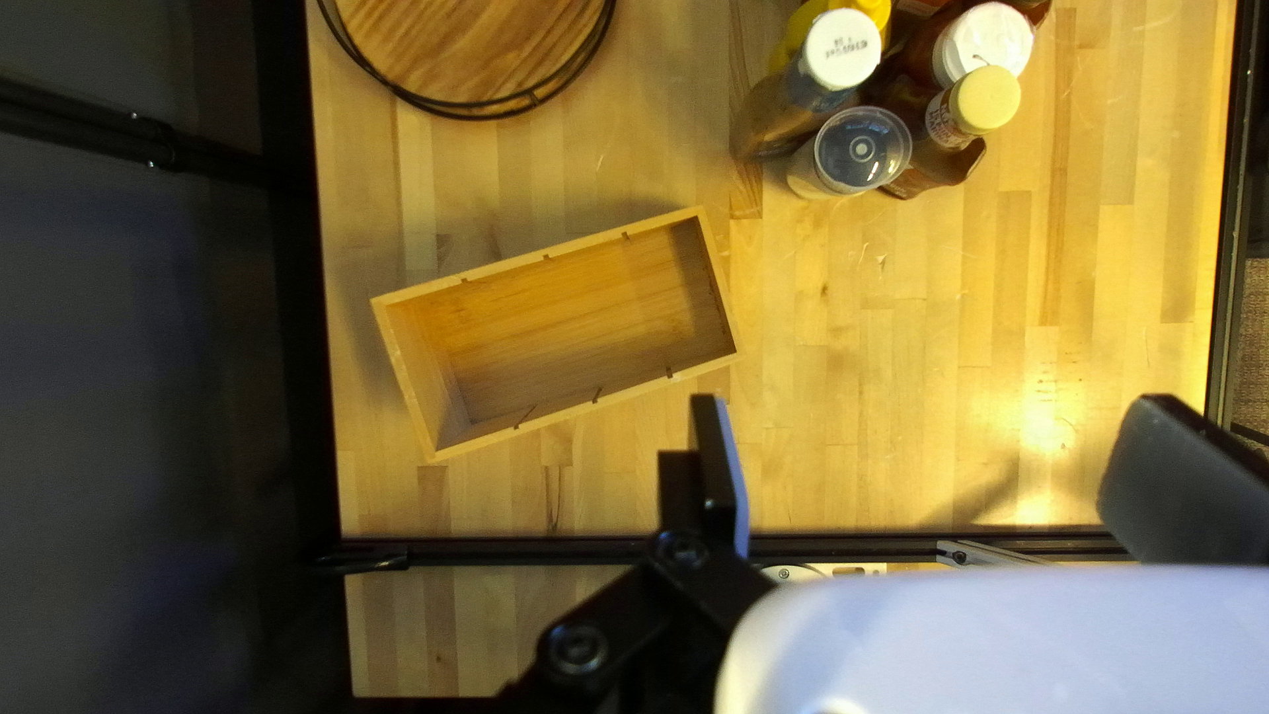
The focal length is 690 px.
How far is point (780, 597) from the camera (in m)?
0.080
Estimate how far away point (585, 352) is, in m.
0.604
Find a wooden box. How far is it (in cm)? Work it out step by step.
Pixel: (556, 318)
Edge pixels: (399, 383), (715, 275)
Size in pixels = sqrt((715 - 399)^2 + (383 - 275)^2) = 334 px
Actual size ≈ 26.7 cm
Depth = focal length * actual size / size in pixels = 690 * 26.7 / 334 = 55.2 cm
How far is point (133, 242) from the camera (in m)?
0.595
